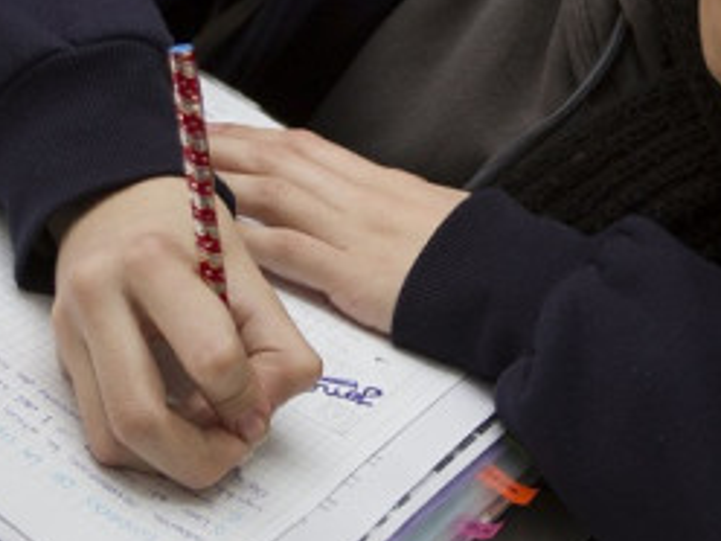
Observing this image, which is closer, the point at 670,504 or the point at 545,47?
the point at 670,504

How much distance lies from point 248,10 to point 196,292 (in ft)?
1.41

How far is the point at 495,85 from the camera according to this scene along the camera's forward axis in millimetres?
1050

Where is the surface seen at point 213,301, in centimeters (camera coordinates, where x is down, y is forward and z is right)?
(1, 74, -6)

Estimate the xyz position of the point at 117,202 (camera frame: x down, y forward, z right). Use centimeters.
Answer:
(-3, 81, -12)

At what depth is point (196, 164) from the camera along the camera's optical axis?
0.72 m

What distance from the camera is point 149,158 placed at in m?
0.83

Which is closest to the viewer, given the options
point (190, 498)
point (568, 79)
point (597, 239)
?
point (190, 498)

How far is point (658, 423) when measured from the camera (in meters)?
0.78

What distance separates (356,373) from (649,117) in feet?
0.86

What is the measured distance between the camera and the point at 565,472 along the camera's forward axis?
0.78m

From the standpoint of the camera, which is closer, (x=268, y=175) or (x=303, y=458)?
(x=303, y=458)

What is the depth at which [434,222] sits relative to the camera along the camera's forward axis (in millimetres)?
876

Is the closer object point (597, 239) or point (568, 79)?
point (597, 239)

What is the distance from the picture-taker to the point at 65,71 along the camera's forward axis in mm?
851

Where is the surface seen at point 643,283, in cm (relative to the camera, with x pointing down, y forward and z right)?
(1, 82, 14)

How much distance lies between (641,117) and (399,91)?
180 mm

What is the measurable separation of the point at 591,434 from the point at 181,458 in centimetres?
20

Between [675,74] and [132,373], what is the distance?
0.41 metres

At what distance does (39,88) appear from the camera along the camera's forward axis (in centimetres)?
85

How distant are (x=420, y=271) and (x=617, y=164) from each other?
179mm

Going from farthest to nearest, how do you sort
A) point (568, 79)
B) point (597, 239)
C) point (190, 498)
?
point (568, 79) > point (597, 239) > point (190, 498)

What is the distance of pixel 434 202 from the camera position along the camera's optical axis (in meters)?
0.89
